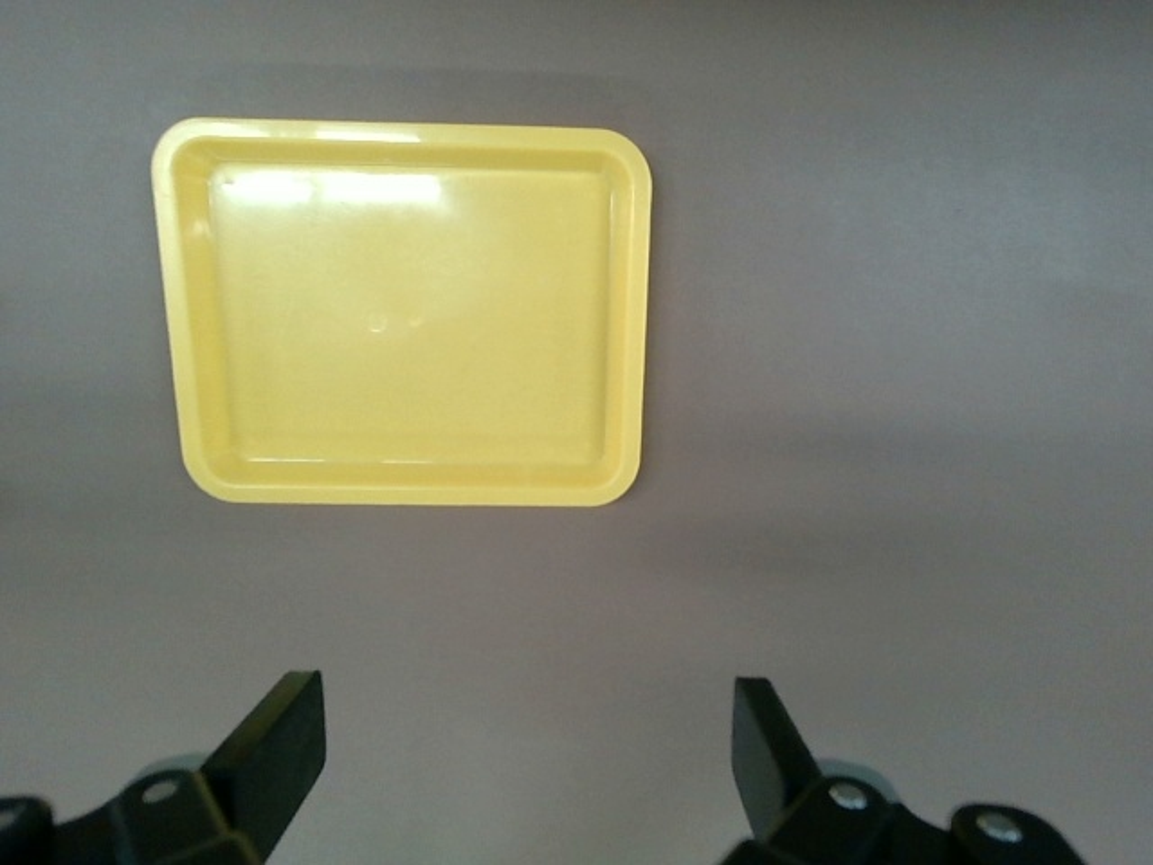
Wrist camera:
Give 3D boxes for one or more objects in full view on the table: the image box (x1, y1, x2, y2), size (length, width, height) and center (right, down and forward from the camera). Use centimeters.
- yellow plastic tray: [153, 119, 650, 505], [33.2, 26.4, 2.9], [-11.8, -7.9, 50.3] cm

